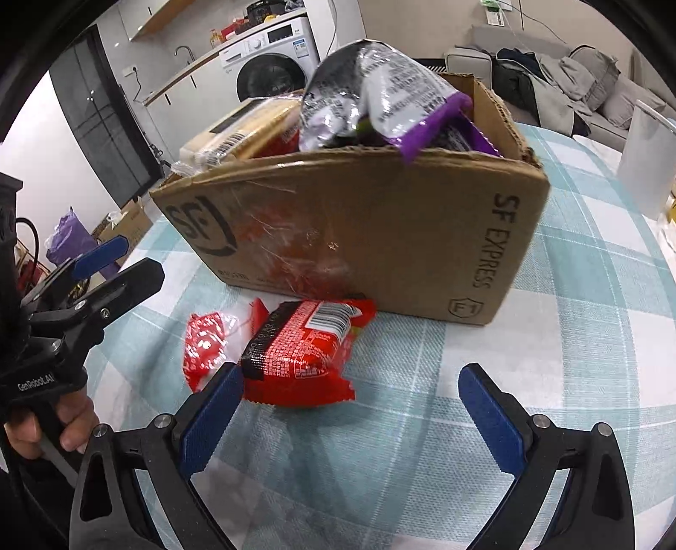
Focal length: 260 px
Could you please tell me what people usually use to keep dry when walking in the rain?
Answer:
An umbrella or raincoat.
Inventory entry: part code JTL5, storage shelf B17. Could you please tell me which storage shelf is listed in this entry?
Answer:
The listed storage shelf is B17.
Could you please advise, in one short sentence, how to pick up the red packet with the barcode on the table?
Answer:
Please grip it gently by its sides so the wrapper does not tear or the contents get crushed.
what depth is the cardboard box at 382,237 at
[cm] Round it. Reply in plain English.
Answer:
Relative to the camera, the cardboard box at 382,237 sits at a depth of 10 centimetres.
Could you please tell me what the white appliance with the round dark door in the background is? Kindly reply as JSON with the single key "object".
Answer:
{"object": "washing machine"}
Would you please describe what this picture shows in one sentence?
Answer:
A gripper is held over a checked tablecloth where red packets lie in front of an open cardboard box filled with packaged goods, with a home interior behind.
